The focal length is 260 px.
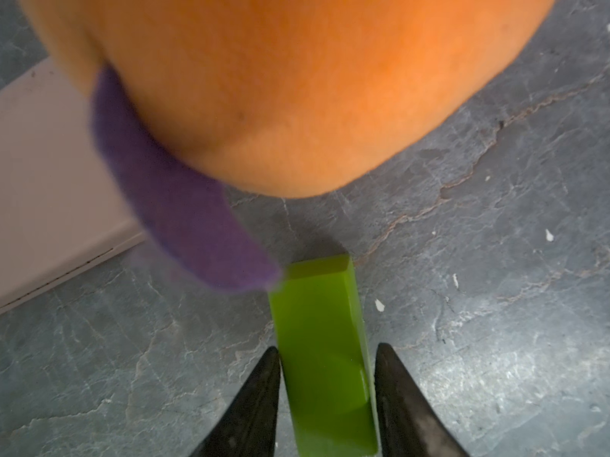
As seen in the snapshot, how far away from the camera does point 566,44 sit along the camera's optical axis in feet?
0.284

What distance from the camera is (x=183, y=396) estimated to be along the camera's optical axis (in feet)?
0.448

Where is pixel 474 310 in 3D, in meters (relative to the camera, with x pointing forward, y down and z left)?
(0.102, 0.032, -0.071)

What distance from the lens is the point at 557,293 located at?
9.5 centimetres

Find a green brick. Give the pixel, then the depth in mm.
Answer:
(323, 355), 87 mm

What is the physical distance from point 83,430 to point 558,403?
0.757 feet

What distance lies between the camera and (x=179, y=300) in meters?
0.132

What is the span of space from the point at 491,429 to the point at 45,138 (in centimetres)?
20.9

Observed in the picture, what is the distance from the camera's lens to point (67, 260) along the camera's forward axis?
0.109 m

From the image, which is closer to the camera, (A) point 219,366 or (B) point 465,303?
(B) point 465,303

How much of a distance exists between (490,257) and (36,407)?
244 mm

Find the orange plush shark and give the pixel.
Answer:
(279, 78)

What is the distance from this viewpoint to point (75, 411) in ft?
0.499

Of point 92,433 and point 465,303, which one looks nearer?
point 465,303

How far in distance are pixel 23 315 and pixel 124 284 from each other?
66mm

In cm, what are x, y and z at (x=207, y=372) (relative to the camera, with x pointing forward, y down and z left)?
(13.2, 6.6, 4.7)

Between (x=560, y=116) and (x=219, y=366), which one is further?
(x=219, y=366)

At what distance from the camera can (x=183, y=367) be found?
135mm

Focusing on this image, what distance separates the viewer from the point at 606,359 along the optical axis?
9.3cm
